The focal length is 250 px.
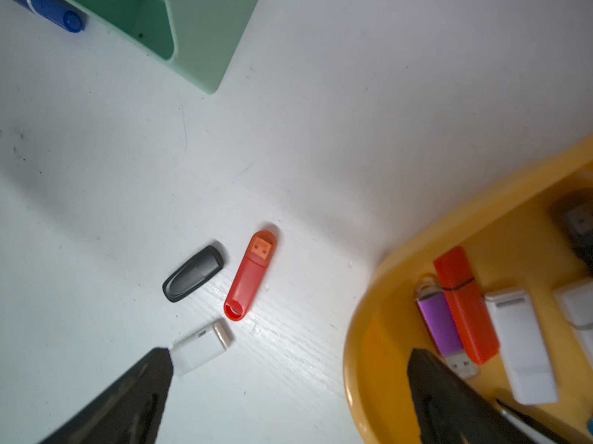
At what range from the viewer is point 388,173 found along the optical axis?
0.474ft

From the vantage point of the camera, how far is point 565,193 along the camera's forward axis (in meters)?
0.128

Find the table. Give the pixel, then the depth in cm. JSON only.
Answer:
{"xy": [80, 192], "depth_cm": 18.9}

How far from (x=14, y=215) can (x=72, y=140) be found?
9.4 cm

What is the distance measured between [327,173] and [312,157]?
0.013 m

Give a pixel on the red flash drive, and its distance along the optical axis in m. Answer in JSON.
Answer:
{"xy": [250, 274], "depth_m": 0.162}

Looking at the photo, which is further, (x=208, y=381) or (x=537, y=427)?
(x=208, y=381)

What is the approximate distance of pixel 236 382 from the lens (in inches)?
7.04

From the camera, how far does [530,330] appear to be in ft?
0.433

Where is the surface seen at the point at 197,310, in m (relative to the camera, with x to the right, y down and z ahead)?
(-0.073, 0.061, 0.180)

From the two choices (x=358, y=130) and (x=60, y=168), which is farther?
(x=60, y=168)

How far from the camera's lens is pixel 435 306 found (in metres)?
0.141

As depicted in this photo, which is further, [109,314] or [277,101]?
[109,314]

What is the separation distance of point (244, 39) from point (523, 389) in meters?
0.238

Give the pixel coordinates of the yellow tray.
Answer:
(485, 196)

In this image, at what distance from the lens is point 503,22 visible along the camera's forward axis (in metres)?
0.129

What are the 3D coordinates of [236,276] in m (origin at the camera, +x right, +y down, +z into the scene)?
(-0.040, 0.034, 0.165)

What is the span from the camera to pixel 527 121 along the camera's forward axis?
0.130 meters

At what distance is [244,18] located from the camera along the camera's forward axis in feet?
0.487

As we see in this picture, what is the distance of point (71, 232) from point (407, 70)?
26.7 centimetres
